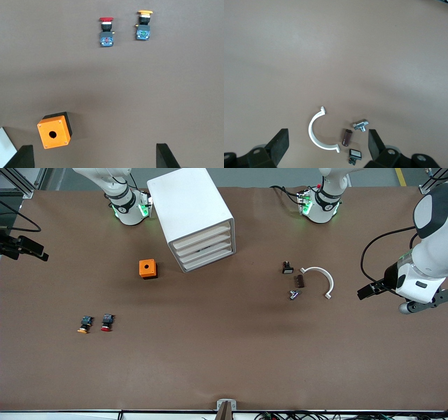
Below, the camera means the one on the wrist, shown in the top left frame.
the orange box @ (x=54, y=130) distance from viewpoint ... 57.7 cm.
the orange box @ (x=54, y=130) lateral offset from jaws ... Left 13.6 cm.
